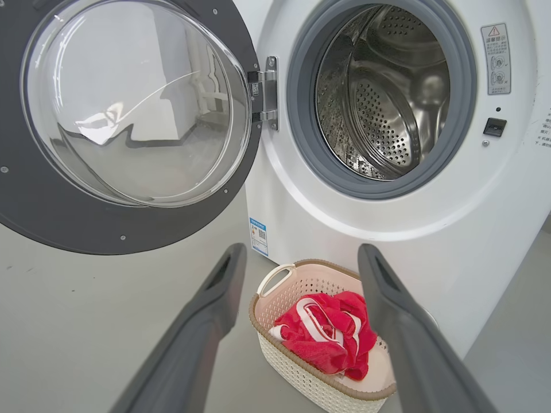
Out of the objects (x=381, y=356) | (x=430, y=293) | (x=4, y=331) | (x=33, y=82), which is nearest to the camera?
(x=33, y=82)

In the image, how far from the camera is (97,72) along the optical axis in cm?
42.0

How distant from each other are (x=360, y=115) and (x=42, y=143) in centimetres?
78.5

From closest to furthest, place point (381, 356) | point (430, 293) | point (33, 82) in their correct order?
point (33, 82)
point (430, 293)
point (381, 356)

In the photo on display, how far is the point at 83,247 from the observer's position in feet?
1.51

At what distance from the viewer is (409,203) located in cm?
48.5

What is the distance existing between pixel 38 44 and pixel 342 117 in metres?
0.73

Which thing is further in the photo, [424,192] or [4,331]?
[4,331]

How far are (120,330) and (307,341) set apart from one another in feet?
1.59

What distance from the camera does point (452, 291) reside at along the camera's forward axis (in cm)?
46.0

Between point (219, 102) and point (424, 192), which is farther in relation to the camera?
point (219, 102)

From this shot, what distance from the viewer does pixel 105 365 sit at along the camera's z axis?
587 millimetres

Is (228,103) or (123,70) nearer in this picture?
(123,70)

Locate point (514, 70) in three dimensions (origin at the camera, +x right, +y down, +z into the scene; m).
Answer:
(0.292, -0.168, 0.331)

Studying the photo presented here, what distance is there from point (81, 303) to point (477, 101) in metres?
0.95

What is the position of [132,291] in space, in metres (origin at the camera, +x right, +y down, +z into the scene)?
(-0.393, 0.234, 0.779)

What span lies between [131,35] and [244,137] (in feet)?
0.79

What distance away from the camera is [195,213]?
576 mm

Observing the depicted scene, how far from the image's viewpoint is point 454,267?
44.5 centimetres

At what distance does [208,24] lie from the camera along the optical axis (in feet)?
1.61

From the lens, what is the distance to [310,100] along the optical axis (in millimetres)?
625

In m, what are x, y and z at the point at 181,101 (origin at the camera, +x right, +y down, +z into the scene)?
(-0.158, -0.175, 0.496)

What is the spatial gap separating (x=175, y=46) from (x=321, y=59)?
27.9cm
